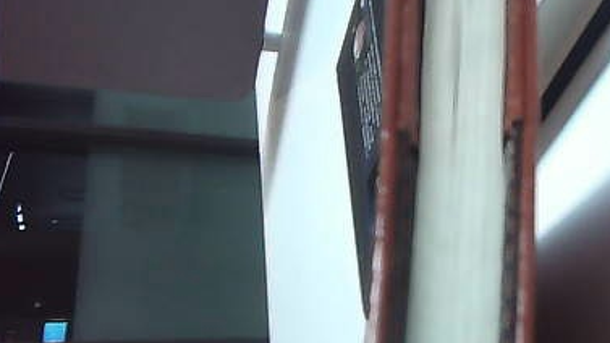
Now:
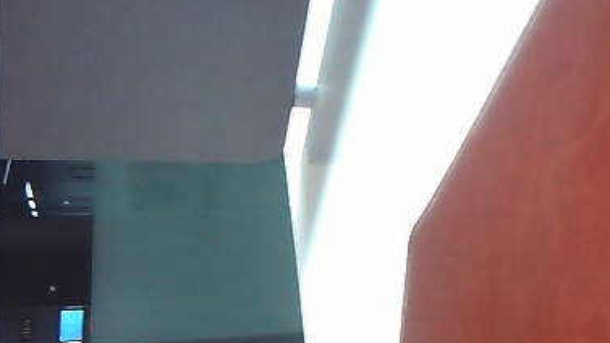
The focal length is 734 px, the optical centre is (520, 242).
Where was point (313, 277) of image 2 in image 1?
[274, 201]
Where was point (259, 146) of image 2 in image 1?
[233, 85]
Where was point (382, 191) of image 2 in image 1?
[323, 85]
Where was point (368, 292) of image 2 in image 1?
[311, 177]
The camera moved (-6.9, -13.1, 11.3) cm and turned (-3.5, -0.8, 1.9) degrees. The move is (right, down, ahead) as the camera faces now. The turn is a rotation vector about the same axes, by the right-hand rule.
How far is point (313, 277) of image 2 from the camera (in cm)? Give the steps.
Same point in image 1: (274, 201)
Lens distortion: small
Without the rotation = (274, 201) rotated by (3.5, 0.8, -1.9) degrees = (282, 164)
Shift in y = 164 - 277 = -113 px
Pixels from centre = 164 - 242 = -78 px
Depth = (focal length * move down - pixels from centre * move ahead) / shift = (734 * (-13.1) - (-78) * 11.3) / (-113) = (-9615.4 - (-881.4)) / (-113) = -8734 / (-113) = 77.3 cm
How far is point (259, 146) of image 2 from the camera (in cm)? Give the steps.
Same point in image 1: (233, 85)
Lens distortion: small
Without the rotation = (233, 85) rotated by (3.5, 0.8, -1.9) degrees = (235, 48)
Shift in y = 48 - 146 = -98 px
Pixels from centre = 48 - 242 = -194 px
Depth = (focal length * move down - pixels from centre * move ahead) / shift = (734 * (-13.1) - (-194) * 11.3) / (-98) = (-9615.4 - (-2192.2)) / (-98) = -7423.2 / (-98) = 75.7 cm
